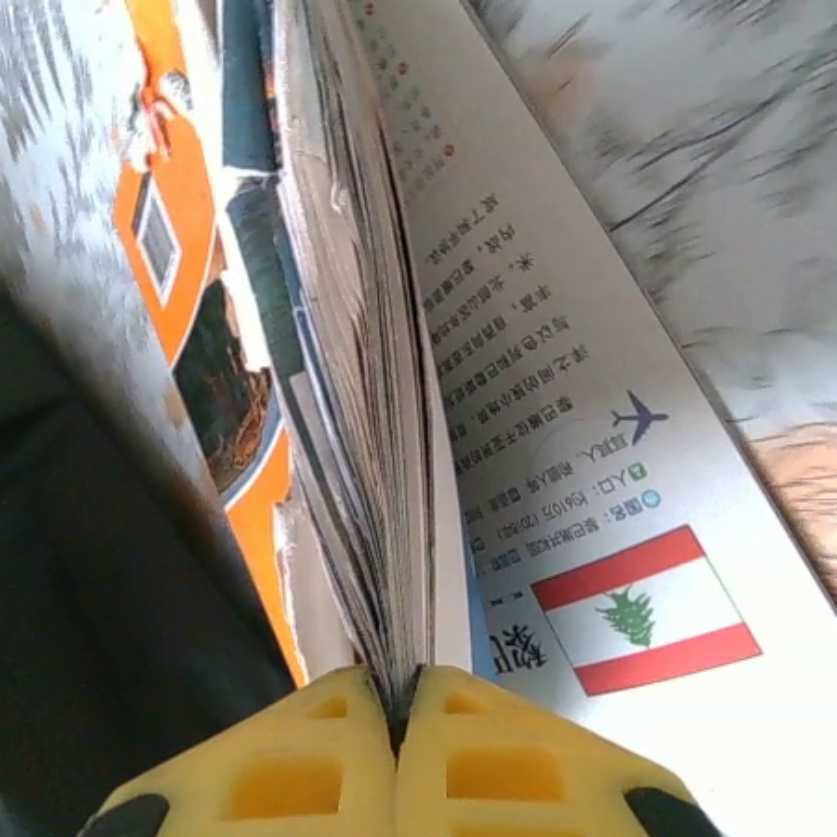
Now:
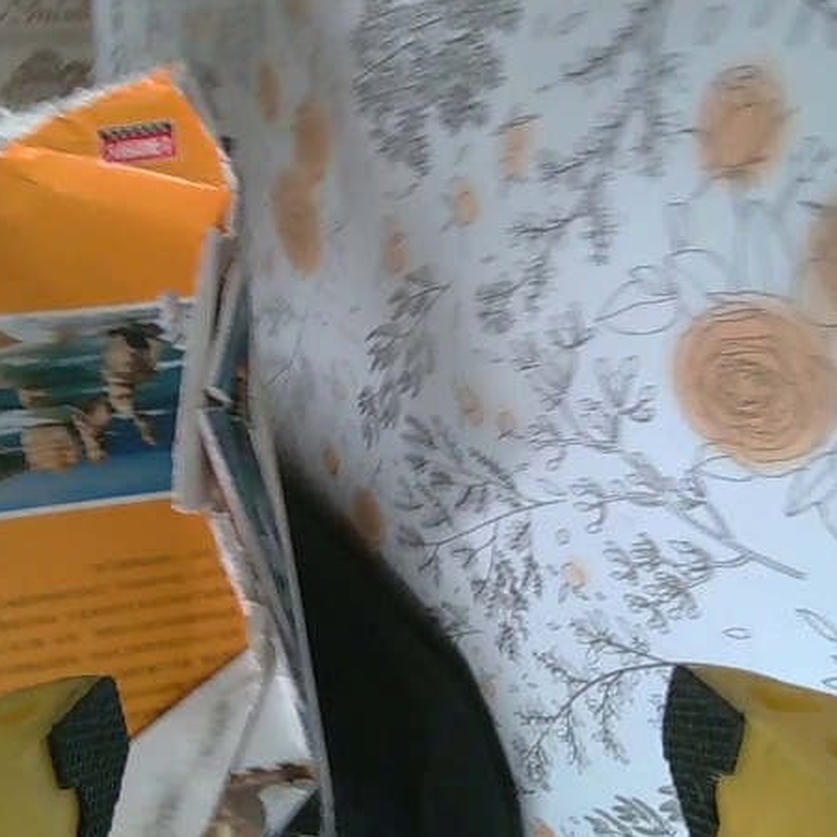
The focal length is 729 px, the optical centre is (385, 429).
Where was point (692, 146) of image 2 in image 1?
out of view
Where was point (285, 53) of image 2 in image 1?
out of view
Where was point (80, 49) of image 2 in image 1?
out of view
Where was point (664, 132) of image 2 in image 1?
out of view
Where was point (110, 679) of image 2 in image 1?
on the gripper
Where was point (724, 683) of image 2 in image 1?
on the gripper
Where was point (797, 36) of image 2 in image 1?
out of view
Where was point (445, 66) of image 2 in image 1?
out of view
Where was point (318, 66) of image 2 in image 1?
out of view
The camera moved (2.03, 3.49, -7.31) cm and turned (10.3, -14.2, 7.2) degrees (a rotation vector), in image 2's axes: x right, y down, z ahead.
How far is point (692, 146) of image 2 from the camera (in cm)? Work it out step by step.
In image 1: out of view, so can't triangulate
Depth ≈ 15.7 cm
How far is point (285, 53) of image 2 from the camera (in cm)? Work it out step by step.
In image 1: out of view, so can't triangulate
Depth ≈ 28.9 cm
